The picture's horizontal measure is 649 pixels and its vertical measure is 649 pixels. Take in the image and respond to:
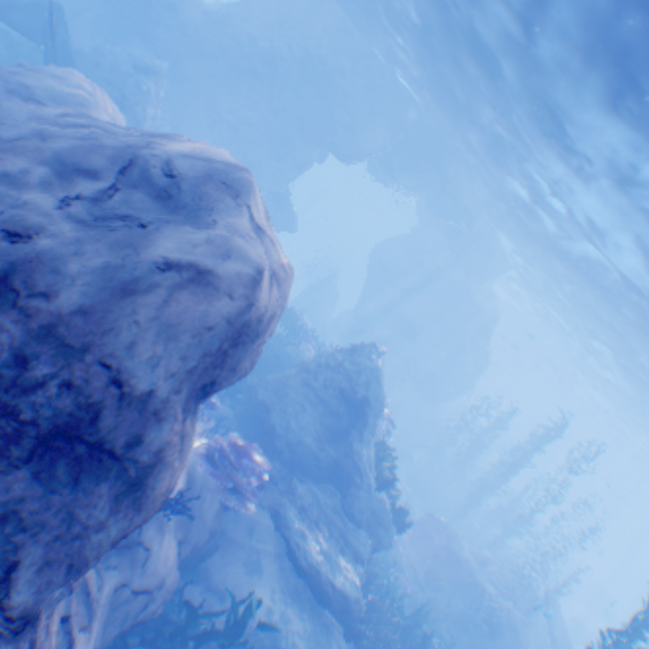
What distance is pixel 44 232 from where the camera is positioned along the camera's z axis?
17.6ft

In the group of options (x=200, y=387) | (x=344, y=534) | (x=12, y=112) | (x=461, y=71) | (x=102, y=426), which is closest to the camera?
(x=102, y=426)

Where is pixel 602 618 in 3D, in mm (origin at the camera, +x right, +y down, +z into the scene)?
(20653, 21125, 50433)

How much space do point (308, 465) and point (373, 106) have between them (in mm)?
20021

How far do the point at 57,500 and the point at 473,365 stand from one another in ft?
119

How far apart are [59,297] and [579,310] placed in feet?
109

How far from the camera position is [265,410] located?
16.2 m

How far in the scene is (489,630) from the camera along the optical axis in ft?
66.6

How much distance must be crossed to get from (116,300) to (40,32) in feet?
54.6

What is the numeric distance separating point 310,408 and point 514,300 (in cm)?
4023

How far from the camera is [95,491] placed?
5.54 metres

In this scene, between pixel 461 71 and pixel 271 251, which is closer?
pixel 271 251

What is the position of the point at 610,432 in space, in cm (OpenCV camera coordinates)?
(2954, 1052, 6692)

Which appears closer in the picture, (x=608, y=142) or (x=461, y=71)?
(x=608, y=142)

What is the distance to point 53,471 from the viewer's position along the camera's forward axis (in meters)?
5.27

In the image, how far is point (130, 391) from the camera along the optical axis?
17.3 ft

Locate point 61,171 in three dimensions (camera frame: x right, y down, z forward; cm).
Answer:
(-262, -155, 614)

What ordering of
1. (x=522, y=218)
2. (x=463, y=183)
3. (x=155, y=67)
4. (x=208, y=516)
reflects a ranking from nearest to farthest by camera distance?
(x=208, y=516)
(x=155, y=67)
(x=522, y=218)
(x=463, y=183)

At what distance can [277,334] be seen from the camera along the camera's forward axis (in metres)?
23.9

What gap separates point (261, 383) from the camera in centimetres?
1699

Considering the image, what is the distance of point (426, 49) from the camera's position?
2163 centimetres

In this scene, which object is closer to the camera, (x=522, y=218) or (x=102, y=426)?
(x=102, y=426)

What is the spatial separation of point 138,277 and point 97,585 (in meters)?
4.60
